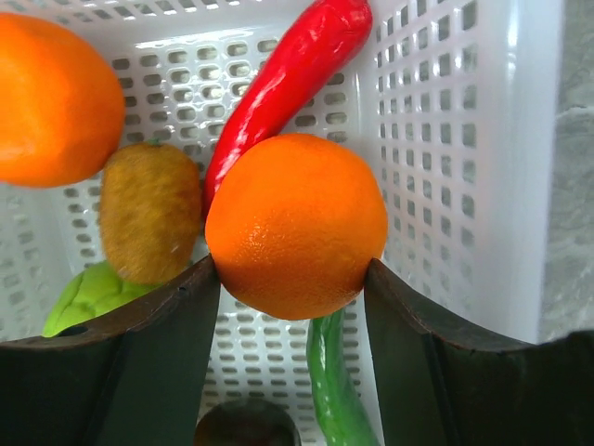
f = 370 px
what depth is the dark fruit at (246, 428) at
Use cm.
20.0 centimeters

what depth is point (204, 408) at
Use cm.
24.7 centimeters

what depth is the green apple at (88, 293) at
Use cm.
17.3 centimeters

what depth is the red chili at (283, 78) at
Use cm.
15.4 centimeters

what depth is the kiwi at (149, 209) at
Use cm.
16.3 centimeters

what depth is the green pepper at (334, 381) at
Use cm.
20.0 centimeters

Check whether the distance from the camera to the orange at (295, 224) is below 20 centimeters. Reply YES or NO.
YES

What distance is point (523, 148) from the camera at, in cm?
9.0 centimeters

